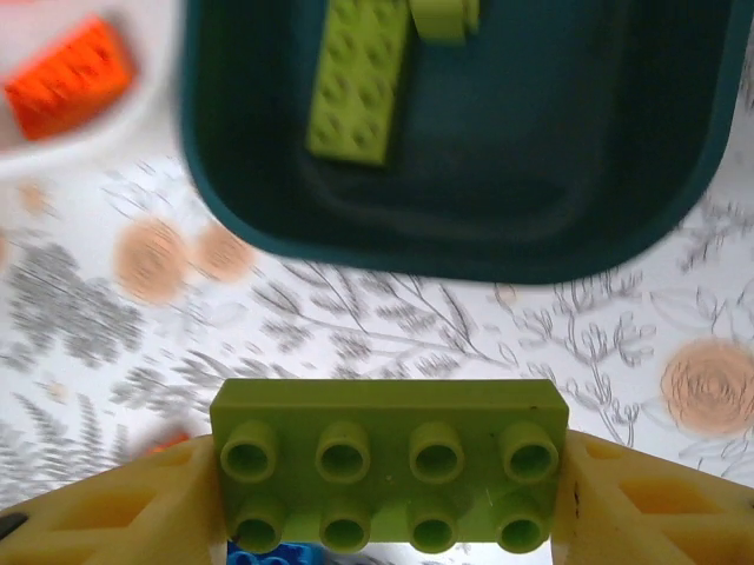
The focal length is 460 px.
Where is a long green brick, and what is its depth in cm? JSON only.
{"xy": [358, 84], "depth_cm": 18.2}
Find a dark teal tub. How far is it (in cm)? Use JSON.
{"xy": [460, 234], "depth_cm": 19.3}
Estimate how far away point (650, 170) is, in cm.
14.6
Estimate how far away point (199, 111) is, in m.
0.153
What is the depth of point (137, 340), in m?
0.235
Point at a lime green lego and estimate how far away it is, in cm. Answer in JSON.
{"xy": [389, 465], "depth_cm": 8.0}
